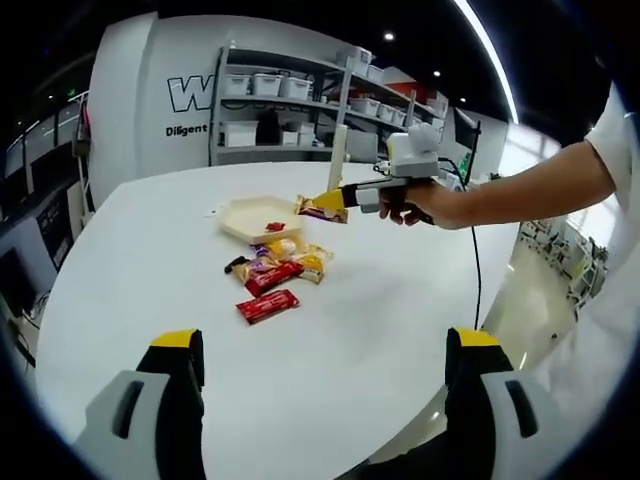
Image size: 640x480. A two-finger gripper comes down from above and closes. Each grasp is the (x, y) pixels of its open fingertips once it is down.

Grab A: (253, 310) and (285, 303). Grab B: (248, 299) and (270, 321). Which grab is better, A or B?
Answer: B

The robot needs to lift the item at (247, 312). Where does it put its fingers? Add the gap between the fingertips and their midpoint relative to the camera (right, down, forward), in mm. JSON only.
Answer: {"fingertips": [[257, 296], [268, 324]], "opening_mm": 55, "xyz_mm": [-87, 99, 279]}

